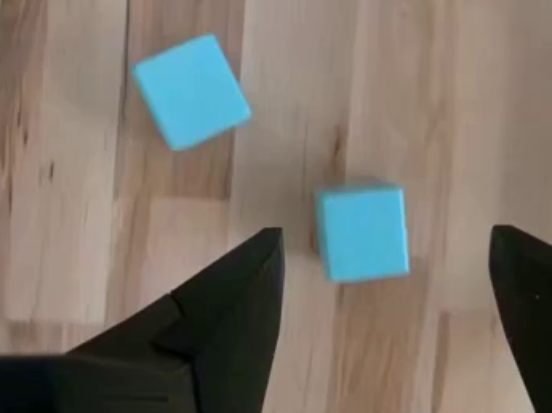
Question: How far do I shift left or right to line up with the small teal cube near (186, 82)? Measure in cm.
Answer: 6.2 centimetres to the left

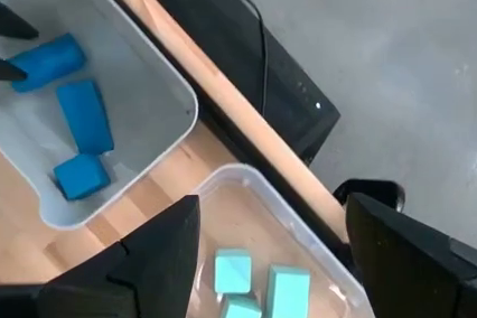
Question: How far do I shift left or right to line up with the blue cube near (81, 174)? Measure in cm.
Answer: 14.5 centimetres to the left

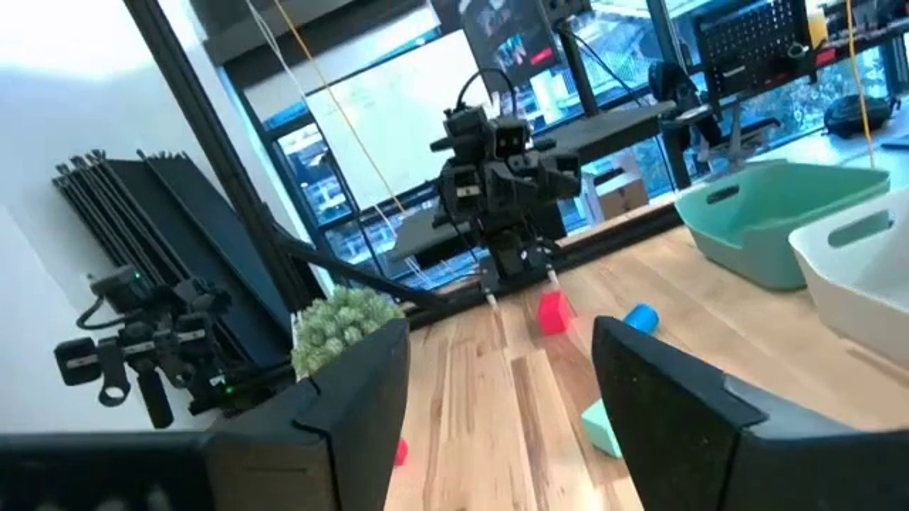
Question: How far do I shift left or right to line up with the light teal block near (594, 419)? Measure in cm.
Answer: 9.3 centimetres to the right

